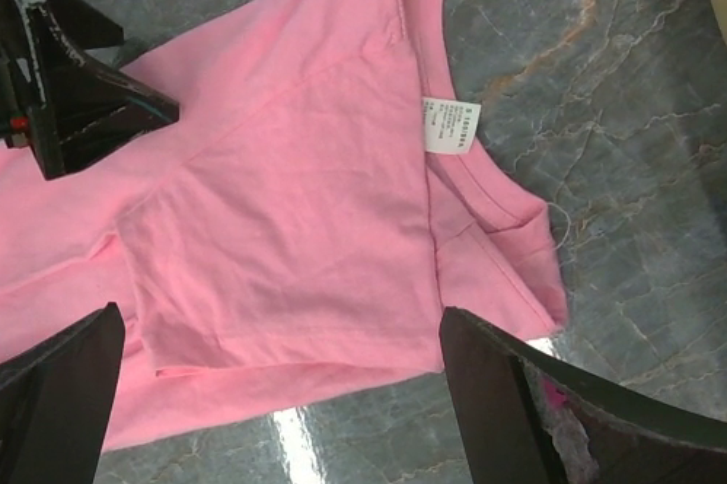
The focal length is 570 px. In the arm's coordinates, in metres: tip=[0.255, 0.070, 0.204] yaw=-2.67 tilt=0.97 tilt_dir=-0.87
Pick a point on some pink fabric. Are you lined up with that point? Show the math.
Pink fabric: pixel (281, 245)
Spot straight below the gripper: (382, 297)
Error right in the image ≈ -0.061 m
Error up in the image ≈ 0.031 m
Image right, in the arm's axes = (cos(yaw), sin(yaw)) = (cos(-2.67), sin(-2.67)) = (-0.891, -0.454)
Image up, in the arm's axes = (-sin(yaw), cos(yaw)) = (0.454, -0.891)
Move = error right × image right + error up × image up = -0.061 × (-0.891, -0.454) + 0.031 × (0.454, -0.891) = (0.068, 0.000) m
New position = tip + move = (0.255, 0.070) + (0.068, 0.000) = (0.323, 0.070) m
Distance to move = √(0.068² + 0.000²) = 0.068 m
Lined up (within 0.02 m)? 0.068 ≥ 0.02, so no
